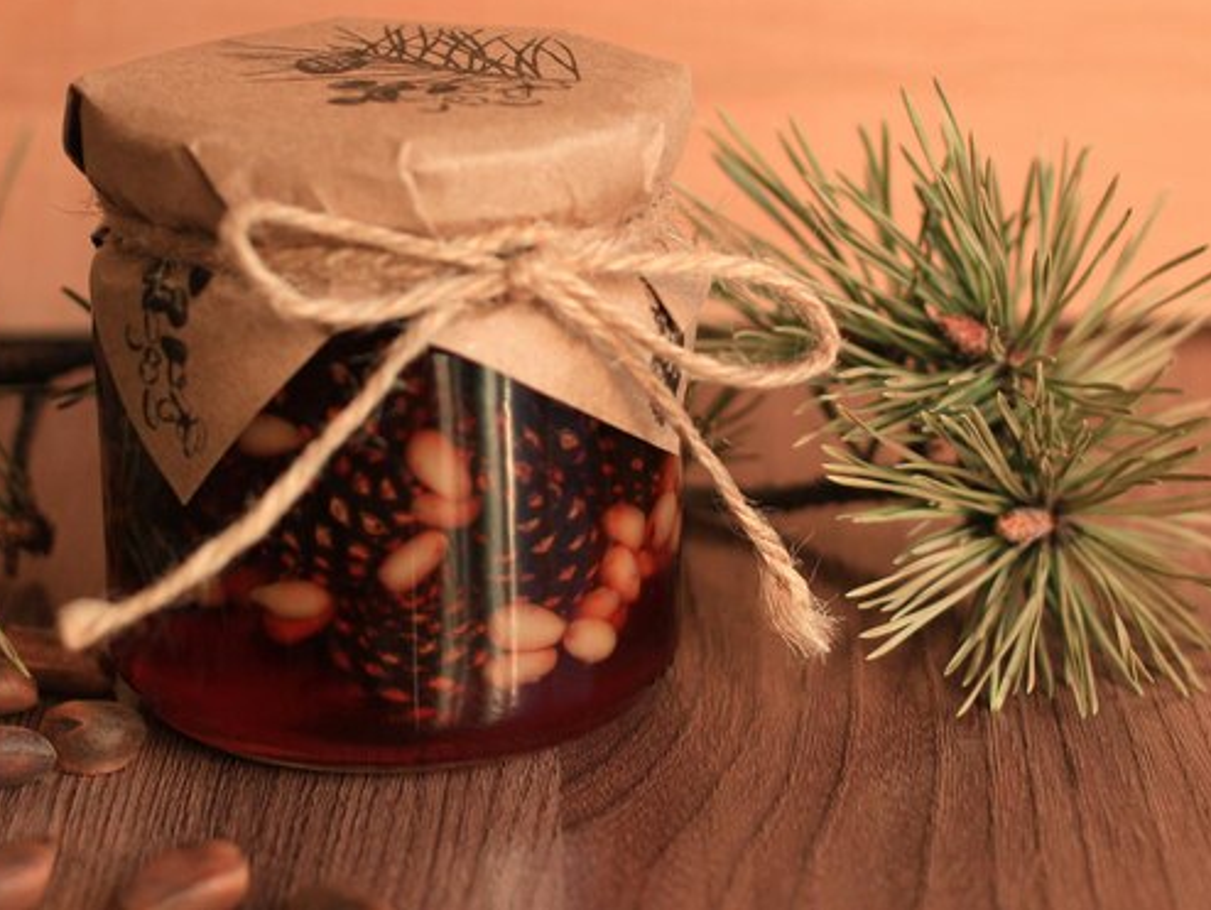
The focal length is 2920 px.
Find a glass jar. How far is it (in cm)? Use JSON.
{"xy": [454, 455], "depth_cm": 31.7}
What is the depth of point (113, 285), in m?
0.323
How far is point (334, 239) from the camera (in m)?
0.306
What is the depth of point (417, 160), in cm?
30.4
